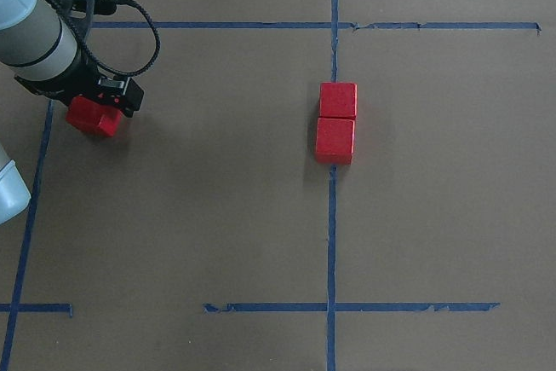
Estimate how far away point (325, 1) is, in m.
0.911
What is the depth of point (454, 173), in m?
0.819
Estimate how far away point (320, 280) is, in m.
0.766
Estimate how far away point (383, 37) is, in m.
0.893
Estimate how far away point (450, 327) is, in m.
0.749
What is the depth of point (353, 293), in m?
0.761
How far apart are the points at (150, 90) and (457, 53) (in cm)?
45.2
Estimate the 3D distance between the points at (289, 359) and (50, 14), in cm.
48.4
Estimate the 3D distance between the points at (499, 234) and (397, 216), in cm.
13.7
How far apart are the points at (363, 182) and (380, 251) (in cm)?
9.3
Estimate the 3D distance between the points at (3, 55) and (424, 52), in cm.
54.3
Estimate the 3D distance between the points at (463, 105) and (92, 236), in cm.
53.7
